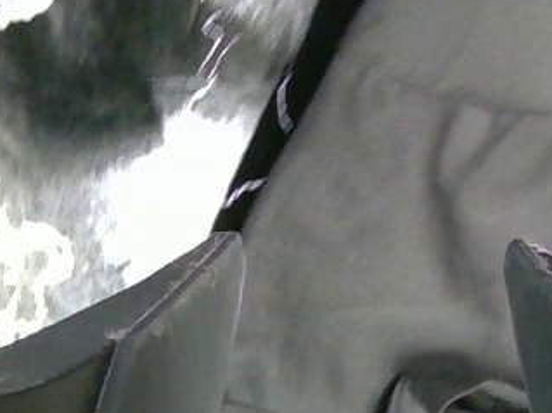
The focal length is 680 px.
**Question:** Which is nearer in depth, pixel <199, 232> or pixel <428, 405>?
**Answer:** pixel <199, 232>

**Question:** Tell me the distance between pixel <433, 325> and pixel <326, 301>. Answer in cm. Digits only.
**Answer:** 4.9

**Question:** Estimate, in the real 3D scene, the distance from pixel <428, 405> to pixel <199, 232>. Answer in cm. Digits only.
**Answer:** 12.5

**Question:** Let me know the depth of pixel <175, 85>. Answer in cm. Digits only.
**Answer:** 17.2

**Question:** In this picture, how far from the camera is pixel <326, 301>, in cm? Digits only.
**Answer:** 22.0

